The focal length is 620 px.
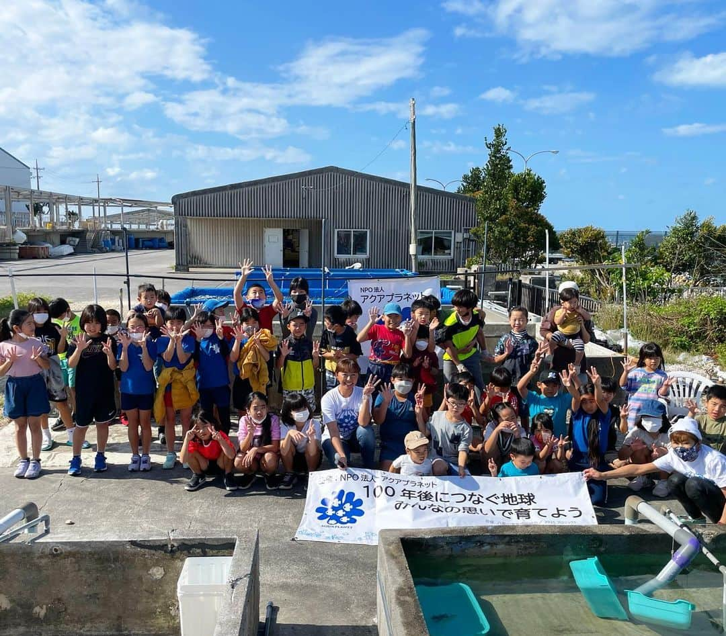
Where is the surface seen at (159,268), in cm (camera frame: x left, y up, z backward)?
(1053, 254, -3203)

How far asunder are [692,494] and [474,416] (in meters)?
2.03

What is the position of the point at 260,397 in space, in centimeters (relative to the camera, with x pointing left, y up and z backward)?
(97, -75, -586)

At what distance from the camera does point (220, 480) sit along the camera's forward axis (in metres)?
6.11

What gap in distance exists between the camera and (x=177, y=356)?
6.29m

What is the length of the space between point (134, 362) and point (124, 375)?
0.54ft

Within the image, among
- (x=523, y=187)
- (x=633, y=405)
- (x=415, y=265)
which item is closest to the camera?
(x=633, y=405)

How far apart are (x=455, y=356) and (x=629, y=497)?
2670 mm

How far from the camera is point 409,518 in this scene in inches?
201

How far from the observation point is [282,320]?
7.24 m

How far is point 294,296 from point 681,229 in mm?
18304

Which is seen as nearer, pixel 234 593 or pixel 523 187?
pixel 234 593

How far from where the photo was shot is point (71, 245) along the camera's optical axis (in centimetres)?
4797

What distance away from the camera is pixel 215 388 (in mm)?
6438

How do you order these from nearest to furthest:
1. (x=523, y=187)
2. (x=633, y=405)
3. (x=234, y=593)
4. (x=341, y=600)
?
(x=234, y=593), (x=341, y=600), (x=633, y=405), (x=523, y=187)

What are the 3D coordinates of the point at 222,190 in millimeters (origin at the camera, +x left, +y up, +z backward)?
(6512, 5906, -28609)

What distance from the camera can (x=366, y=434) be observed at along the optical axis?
19.4ft

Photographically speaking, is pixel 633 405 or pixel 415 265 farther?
pixel 415 265

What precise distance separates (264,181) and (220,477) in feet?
78.4

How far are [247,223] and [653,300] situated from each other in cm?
2171

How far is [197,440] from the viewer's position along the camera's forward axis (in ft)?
19.0

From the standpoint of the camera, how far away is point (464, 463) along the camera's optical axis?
18.3 feet

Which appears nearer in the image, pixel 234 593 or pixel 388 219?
pixel 234 593
